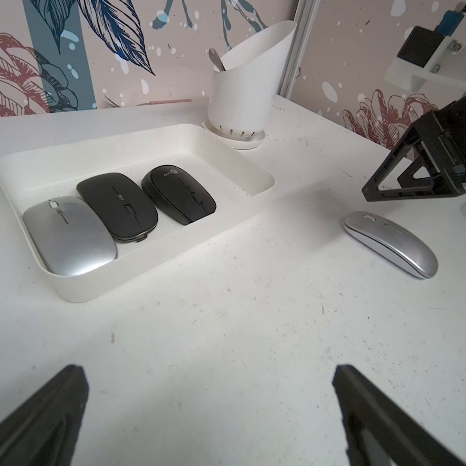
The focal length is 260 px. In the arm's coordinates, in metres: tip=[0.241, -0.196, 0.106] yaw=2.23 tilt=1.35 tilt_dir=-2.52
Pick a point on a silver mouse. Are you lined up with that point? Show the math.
Silver mouse: at (377, 232)
Spot straight below the gripper: (186, 452)
Gap right in the picture ≈ 0.220 m
Gap up in the picture ≈ 0.205 m
Picture right, in the arm's axes = (cos(yaw), sin(yaw)) = (cos(2.23), sin(2.23)) = (-0.612, 0.790)
Picture up, in the arm's axes = (-sin(yaw), cos(yaw)) = (-0.790, -0.612)
Move = gap right * picture right + gap up * picture up = 0.220 * (-0.612, 0.790) + 0.205 * (-0.790, -0.612) = (-0.297, 0.048) m
New position = tip + move = (0.241, -0.196) + (-0.297, 0.048) = (-0.056, -0.148) m
Distance to move = sqrt((-0.297)^2 + 0.048^2) = 0.301 m
Lined up (within 0.02 m)? 0.301 >= 0.02, so no
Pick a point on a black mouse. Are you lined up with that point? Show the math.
Black mouse: at (175, 191)
Spot straight below the gripper: (186, 452)
Gap right in the picture ≈ -0.032 m
Gap up in the picture ≈ 0.220 m
Picture right, in the arm's axes = (cos(yaw), sin(yaw)) = (cos(2.23), sin(2.23)) = (-0.612, 0.790)
Picture up, in the arm's axes = (-sin(yaw), cos(yaw)) = (-0.790, -0.612)
Move = gap right * picture right + gap up * picture up = -0.032 * (-0.612, 0.790) + 0.220 * (-0.790, -0.612) = (-0.154, -0.160) m
New position = tip + move = (0.241, -0.196) + (-0.154, -0.160) = (0.087, -0.356) m
Distance to move = sqrt((-0.154)^2 + (-0.160)^2) = 0.222 m
Lined up (within 0.02 m)? 0.222 >= 0.02, so no
